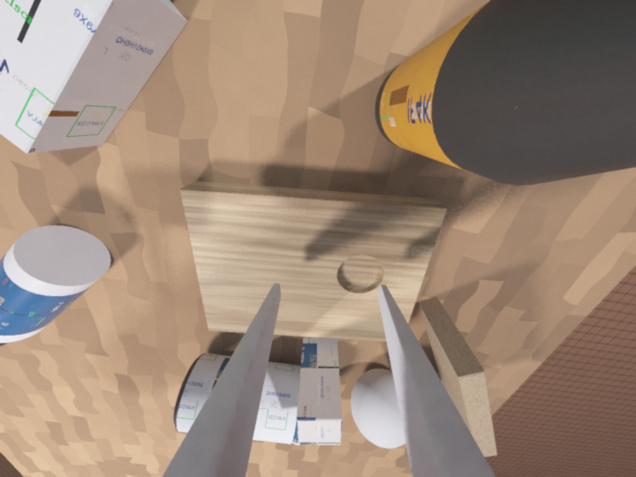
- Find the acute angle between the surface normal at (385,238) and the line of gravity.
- 0°.
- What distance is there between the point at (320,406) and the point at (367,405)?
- 3.1 inches.
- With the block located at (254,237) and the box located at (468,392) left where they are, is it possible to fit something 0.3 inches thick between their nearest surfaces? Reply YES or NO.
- YES.
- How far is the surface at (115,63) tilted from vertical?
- 0°.
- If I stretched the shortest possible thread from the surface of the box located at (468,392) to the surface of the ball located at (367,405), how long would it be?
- 1.4 inches.
